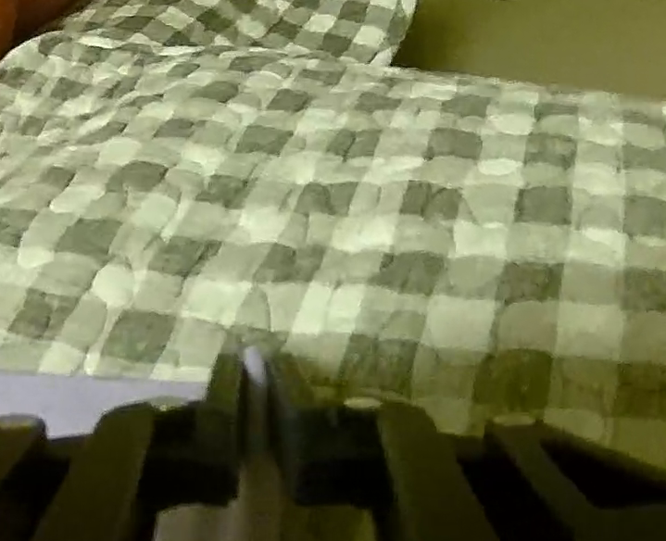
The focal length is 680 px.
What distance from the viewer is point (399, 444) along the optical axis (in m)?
0.086

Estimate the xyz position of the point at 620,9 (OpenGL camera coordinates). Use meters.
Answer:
(0.498, 0.429, -1.043)

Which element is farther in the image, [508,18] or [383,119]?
[508,18]

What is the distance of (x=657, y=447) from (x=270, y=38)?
13.38 inches

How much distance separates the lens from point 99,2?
411 mm

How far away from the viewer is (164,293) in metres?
0.201

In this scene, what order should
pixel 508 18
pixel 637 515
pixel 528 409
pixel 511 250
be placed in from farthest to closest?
pixel 508 18
pixel 511 250
pixel 528 409
pixel 637 515

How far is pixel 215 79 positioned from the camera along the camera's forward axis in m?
0.288

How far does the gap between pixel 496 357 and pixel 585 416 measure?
0.028 meters

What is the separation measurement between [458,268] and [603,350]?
48mm

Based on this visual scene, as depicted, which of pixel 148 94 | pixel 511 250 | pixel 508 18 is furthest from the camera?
pixel 508 18

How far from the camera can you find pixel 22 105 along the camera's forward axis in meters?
0.321

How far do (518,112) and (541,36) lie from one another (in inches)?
34.71

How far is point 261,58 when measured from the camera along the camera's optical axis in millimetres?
302

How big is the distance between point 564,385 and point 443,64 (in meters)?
0.929

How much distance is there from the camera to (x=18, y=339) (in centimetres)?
19.3

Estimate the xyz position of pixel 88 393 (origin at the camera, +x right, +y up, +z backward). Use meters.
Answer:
(-0.059, -0.031, -0.160)

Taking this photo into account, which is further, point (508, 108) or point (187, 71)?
point (187, 71)

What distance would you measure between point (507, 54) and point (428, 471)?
1026 mm

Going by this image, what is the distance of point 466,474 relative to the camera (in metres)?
0.082

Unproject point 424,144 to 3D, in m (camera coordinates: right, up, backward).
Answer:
(0.032, 0.043, -0.235)

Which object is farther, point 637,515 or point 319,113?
point 319,113

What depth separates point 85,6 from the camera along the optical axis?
41.2cm
